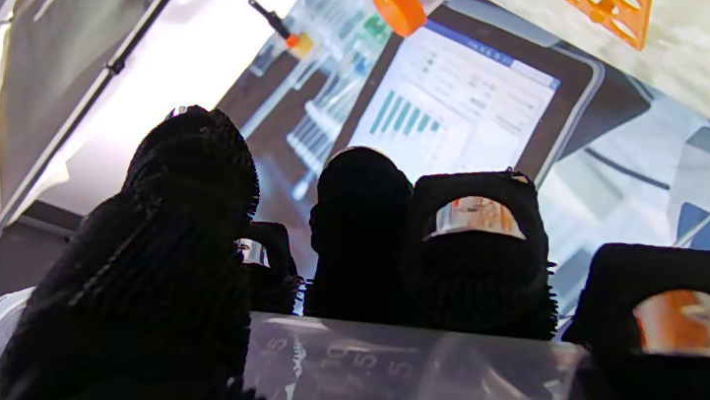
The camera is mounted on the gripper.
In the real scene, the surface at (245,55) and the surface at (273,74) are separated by 8 centimetres, point to point.
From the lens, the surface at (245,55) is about 113 centimetres away.
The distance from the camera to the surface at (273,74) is 111 centimetres.
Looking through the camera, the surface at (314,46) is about 105 centimetres away.
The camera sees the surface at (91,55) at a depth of 151 centimetres.
